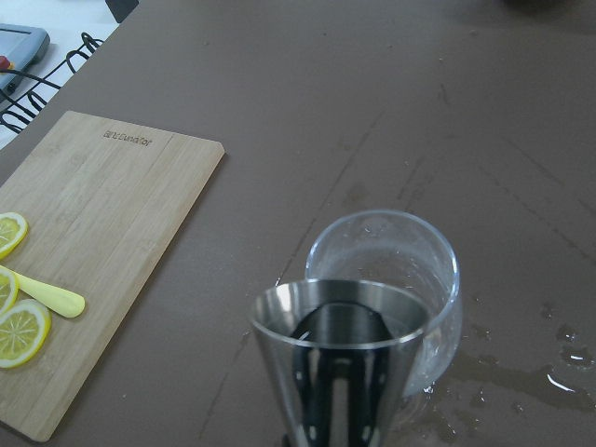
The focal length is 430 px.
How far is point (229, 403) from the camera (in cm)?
35.2
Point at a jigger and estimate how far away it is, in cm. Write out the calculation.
Position in the image: (345, 353)
Edges: (265, 363), (412, 363)
Size in pixels = 412 − 265 = 147 px
Physical size ≈ 5.0 cm
Depth = focal length × physical size ÷ size in pixels = 430 × 5.0 ÷ 147 = 14.6 cm
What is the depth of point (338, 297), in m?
0.181
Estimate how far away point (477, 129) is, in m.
0.457
